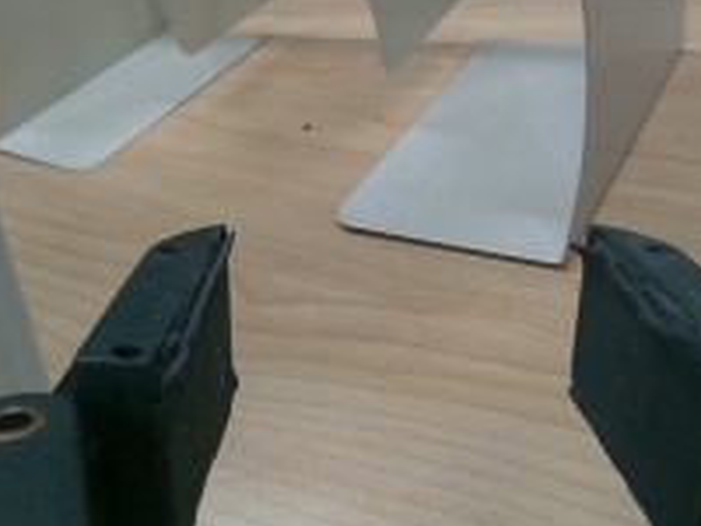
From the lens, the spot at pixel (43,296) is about 0.279 m away.
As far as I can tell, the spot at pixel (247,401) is 0.212 m from the camera.
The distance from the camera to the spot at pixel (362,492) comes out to 0.180 m.
